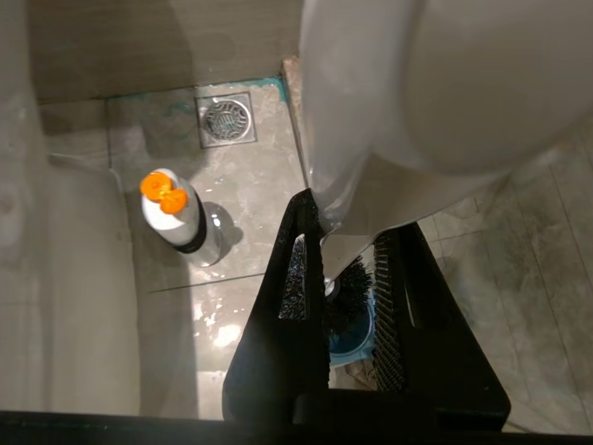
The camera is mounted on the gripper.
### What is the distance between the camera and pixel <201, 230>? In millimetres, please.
around 513 mm

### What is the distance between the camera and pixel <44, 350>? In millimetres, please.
around 302 mm

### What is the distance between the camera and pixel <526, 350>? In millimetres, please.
around 641 mm

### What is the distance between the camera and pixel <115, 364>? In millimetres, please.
around 540 mm

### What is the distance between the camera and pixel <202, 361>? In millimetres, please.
around 629 mm

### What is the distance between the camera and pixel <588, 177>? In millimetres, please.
around 746 mm

